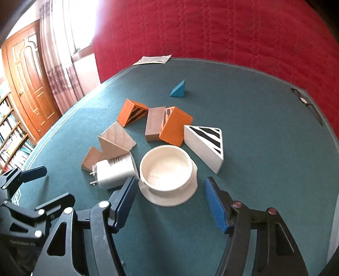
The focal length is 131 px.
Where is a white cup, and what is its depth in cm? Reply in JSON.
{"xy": [167, 170], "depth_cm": 12.8}
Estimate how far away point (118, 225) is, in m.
0.062
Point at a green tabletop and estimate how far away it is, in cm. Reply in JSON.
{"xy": [264, 127], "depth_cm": 17.1}
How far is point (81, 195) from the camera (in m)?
0.125
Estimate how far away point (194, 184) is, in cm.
12.4
